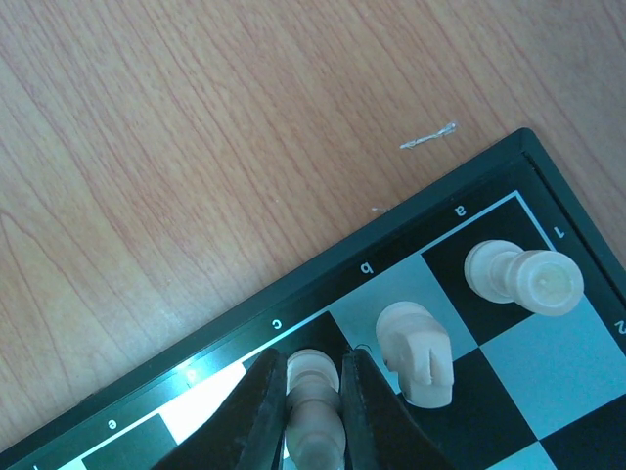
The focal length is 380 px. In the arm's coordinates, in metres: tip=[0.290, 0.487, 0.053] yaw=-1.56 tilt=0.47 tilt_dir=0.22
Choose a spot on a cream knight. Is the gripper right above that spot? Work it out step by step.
Cream knight: at (416, 351)
Where the gripper would land: (317, 370)
Offset right in the picture ~ 0.022 m
Offset up in the picture ~ 0.011 m
Picture right, in the arm's axes = (cos(yaw), sin(yaw)) = (cos(-1.56), sin(-1.56)) = (0.011, -1.000)
Picture up, in the arm's axes = (-sin(yaw), cos(yaw)) = (1.000, 0.011)
Move = offset right * picture right + offset up * picture up = 0.022 * (0.011, -1.000) + 0.011 * (1.000, 0.011) = (0.011, -0.022) m
New position = tip + move = (0.290, 0.487) + (0.011, -0.022) = (0.301, 0.465) m
Length of the move = sqrt(0.011**2 + (-0.022)**2) = 0.025 m
Lined up (within 0.02 m)? 0.025 >= 0.02, so no
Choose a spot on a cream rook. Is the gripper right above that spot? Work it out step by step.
Cream rook: at (523, 276)
Where the gripper would land: (317, 370)
Offset right in the picture ~ 0.044 m
Offset up in the picture ~ 0.026 m
Picture right, in the arm's axes = (cos(yaw), sin(yaw)) = (cos(-1.56), sin(-1.56)) = (0.011, -1.000)
Picture up, in the arm's axes = (-sin(yaw), cos(yaw)) = (1.000, 0.011)
Move = offset right * picture right + offset up * picture up = 0.044 * (0.011, -1.000) + 0.026 * (1.000, 0.011) = (0.026, -0.044) m
New position = tip + move = (0.290, 0.487) + (0.026, -0.044) = (0.316, 0.443) m
Length of the move = sqrt(0.026**2 + (-0.044)**2) = 0.051 m
Lined up (within 0.02 m)? 0.051 >= 0.02, so no
